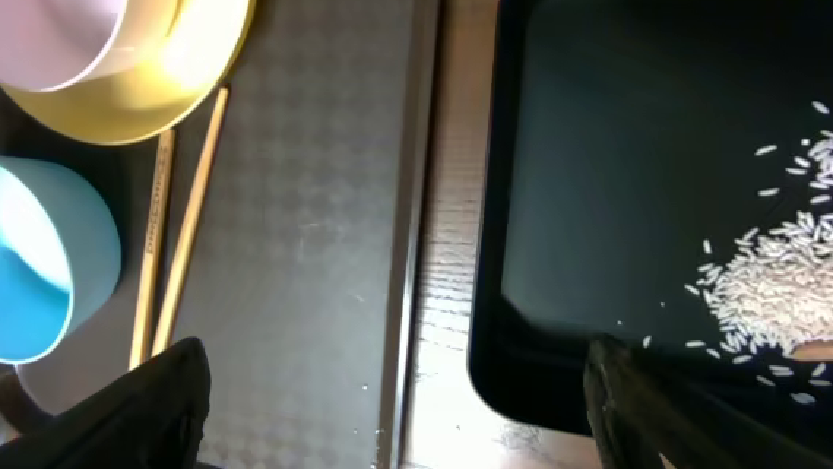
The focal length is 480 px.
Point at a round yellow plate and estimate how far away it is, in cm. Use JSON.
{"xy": [114, 110], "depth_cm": 25.9}
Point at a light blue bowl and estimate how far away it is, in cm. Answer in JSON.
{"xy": [22, 259], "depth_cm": 30.6}
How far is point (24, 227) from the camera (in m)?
0.298
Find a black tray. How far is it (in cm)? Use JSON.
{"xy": [675, 46], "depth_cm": 18.8}
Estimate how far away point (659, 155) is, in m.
0.197
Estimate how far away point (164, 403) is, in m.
0.079
